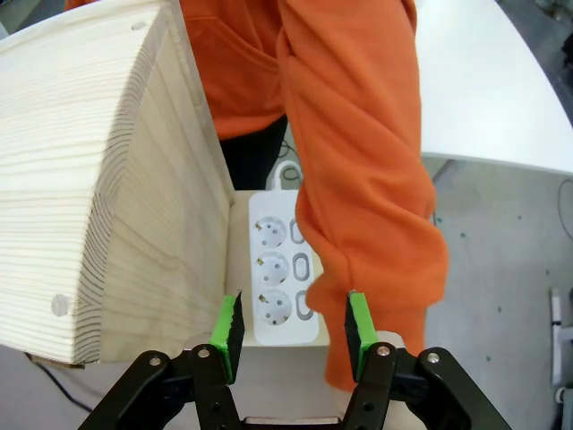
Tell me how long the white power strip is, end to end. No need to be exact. About 18 cm
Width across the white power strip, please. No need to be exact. About 7 cm
